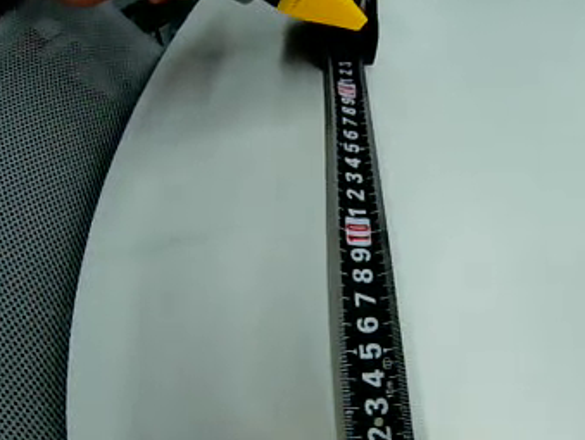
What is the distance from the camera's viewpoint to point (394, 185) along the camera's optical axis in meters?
0.171

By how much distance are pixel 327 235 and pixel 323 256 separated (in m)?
0.010

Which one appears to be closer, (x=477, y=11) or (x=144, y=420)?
(x=144, y=420)

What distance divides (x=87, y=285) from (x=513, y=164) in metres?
0.244

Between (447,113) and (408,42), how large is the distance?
0.274ft

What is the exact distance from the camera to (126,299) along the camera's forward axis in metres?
0.177

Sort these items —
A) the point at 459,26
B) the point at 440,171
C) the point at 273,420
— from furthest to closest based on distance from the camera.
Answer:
the point at 459,26 > the point at 440,171 > the point at 273,420

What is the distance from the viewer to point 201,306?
6.42 inches

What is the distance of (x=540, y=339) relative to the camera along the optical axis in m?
0.116

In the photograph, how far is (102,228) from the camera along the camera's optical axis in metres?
0.209

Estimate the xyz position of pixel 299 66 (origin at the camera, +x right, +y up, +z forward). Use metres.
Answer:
(0.000, 0.108, 0.243)

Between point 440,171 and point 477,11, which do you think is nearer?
point 440,171

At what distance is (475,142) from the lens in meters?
0.175

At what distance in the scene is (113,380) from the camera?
0.156 m

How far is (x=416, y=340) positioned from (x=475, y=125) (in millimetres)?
126

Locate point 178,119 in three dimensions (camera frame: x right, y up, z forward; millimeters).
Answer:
(-82, 71, 244)

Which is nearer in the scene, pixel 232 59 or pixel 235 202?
pixel 235 202

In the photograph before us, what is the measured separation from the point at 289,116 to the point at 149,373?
158 millimetres

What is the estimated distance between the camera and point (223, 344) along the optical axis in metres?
0.151

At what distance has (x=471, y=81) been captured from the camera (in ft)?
0.660

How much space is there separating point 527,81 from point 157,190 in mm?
241

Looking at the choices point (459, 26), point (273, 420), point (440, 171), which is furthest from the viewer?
point (459, 26)

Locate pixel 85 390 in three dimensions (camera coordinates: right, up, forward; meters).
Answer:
(-0.116, -0.080, 0.157)
